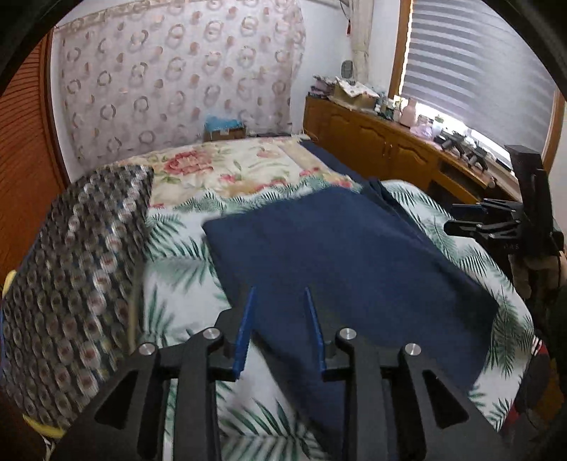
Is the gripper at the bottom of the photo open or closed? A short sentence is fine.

The gripper is open.

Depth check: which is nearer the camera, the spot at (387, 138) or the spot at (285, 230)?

The spot at (285, 230).

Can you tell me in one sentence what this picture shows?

A robot's gripper reaches over a bed with a dark navy garment spread across it, in a bedroom with a wooden cabinet beside a window and another robot arm on the right.

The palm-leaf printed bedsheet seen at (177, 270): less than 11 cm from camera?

No.

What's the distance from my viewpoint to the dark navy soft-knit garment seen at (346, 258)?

25.0 cm.

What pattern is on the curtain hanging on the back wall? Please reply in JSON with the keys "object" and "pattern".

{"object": "curtain", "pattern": "rings"}

